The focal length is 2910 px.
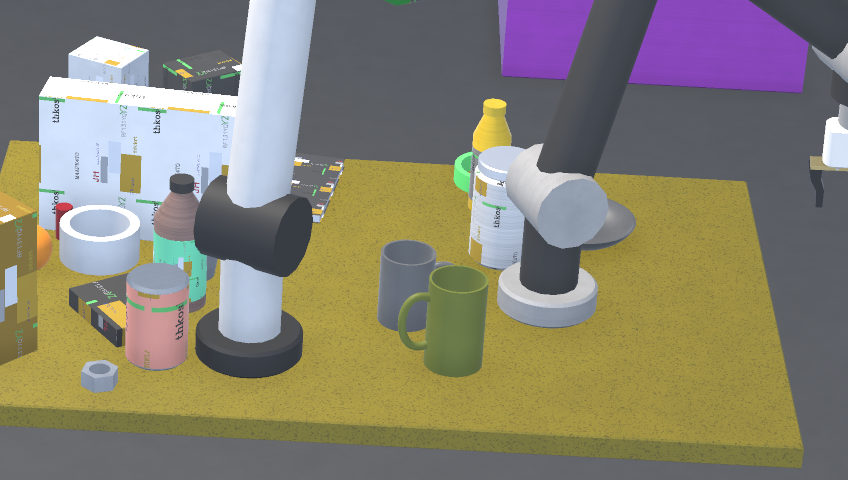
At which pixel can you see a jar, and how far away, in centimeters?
(495,212), 368.9 centimeters

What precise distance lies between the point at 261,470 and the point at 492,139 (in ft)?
3.407

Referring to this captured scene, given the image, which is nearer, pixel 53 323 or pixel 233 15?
pixel 53 323

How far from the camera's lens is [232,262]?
341.4cm

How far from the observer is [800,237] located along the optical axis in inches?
216.64

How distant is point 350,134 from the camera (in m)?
5.783

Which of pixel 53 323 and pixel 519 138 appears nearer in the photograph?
pixel 53 323

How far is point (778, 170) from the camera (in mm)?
5756

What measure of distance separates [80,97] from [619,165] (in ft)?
7.282

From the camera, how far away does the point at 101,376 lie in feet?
11.135

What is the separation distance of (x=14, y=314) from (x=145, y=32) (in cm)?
279.0

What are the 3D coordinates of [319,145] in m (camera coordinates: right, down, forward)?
(-0.205, -0.186, 5.729)

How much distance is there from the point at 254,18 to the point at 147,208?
1.571 feet

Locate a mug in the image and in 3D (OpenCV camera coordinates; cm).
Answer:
(451, 320), at (3.3, 9.5, 344.8)

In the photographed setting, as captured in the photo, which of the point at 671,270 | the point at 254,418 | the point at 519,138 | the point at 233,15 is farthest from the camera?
the point at 233,15

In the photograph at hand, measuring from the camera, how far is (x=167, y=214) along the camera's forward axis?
3.530 meters

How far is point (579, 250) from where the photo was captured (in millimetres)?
3606

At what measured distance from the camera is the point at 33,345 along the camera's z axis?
347.1 cm

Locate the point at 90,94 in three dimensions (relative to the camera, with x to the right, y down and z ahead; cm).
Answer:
(-42.1, -18.4, 367.8)
